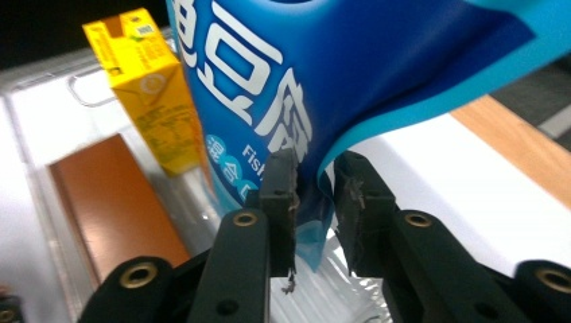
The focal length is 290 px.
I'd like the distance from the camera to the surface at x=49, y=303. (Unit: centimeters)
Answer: 20.1cm
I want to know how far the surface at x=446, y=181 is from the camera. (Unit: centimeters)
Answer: 26.5cm
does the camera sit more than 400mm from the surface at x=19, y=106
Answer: No
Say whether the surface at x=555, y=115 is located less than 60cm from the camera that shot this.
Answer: No
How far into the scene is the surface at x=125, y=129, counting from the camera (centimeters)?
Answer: 28.2cm
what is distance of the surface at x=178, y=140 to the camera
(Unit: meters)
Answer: 0.222m
